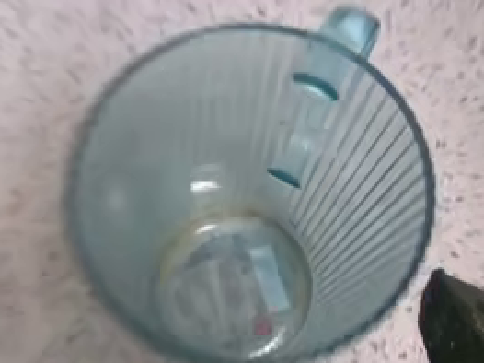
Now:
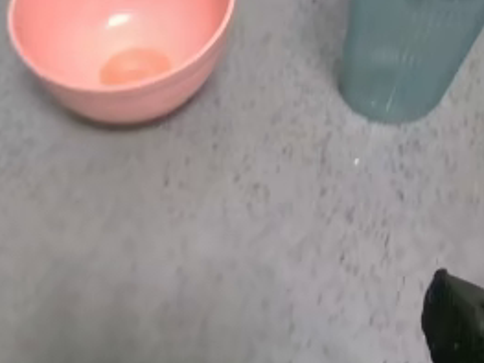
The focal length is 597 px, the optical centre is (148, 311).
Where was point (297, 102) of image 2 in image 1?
[73, 335]
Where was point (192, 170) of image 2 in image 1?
out of view
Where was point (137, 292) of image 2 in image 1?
out of view
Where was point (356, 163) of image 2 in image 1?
out of view
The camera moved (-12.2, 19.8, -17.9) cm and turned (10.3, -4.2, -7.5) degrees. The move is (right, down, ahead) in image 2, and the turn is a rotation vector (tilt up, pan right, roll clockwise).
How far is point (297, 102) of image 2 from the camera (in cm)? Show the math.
In image 1: (73, 335)
Lens distortion: small
Without the rotation = (73, 335) rotated by (-10.3, 4.2, 7.5) degrees = (106, 436)
Parallax in y = 436 − 102 = 334 px
Pixels from centre = 436 − 311 = 125 px
Depth = (focal length × move down − pixels from centre × move ahead) ÷ parallax = (597 × 19.8 − 125 × (-17.9)) ÷ 334 = (11820.6 − (-2237.5)) ÷ 334 = 14058.1 ÷ 334 = 42.1 cm
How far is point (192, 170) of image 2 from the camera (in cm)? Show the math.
In image 1: out of view, so can't triangulate
Estimated depth ≈ 41.0 cm
